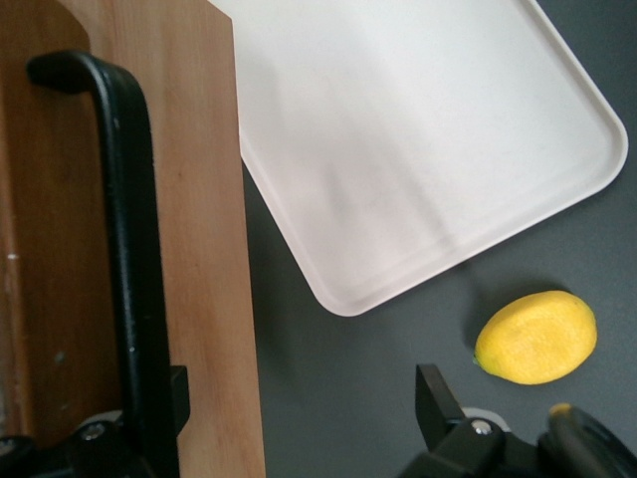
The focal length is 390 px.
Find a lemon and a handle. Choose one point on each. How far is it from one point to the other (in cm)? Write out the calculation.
Lemon: at (535, 337), depth ≈ 26.0 cm
Handle: at (124, 229), depth ≈ 9.9 cm
Offset in the image plane ≈ 20.9 cm
Depth offset = 26.0 − 9.9 = 16.1 cm
Distance = √(offset in the image plane² + depth offset²) = √(20.9² + 16.1²) = 26.4 cm
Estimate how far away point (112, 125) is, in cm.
9.9
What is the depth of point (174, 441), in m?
0.114
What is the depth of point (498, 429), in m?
0.093
